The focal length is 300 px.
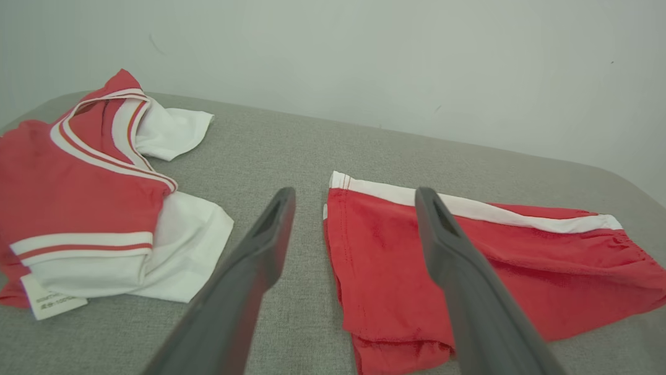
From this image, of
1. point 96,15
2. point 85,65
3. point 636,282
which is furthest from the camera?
point 85,65

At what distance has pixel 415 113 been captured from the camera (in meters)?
0.639

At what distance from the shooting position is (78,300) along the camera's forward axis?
7.17 inches

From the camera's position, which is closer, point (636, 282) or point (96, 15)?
point (636, 282)

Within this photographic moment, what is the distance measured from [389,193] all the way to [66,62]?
0.627 metres

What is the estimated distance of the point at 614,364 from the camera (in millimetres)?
232

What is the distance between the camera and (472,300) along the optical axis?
6.5cm

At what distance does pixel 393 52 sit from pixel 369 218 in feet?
1.373

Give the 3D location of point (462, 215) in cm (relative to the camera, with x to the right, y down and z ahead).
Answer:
(12.3, 2.7, 28.4)

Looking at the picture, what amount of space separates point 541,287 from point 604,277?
5.7 centimetres

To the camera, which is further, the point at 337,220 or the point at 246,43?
the point at 246,43

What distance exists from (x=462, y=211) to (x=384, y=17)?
0.405 metres

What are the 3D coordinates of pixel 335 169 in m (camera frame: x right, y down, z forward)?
(0.002, -0.020, 0.336)

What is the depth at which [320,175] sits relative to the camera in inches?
12.69

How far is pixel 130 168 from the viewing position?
9.42 inches

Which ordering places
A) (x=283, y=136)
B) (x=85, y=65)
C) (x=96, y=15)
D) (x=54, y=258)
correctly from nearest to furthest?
(x=54, y=258) → (x=283, y=136) → (x=96, y=15) → (x=85, y=65)

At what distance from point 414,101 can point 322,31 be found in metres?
0.235

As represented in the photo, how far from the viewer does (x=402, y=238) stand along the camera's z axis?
254mm

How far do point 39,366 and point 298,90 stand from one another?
520mm

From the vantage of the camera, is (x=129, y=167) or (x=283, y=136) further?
(x=283, y=136)

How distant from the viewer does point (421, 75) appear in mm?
587

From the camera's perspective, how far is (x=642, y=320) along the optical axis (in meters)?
0.269

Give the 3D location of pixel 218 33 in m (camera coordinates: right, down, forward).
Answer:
(-0.202, -0.270, 0.518)
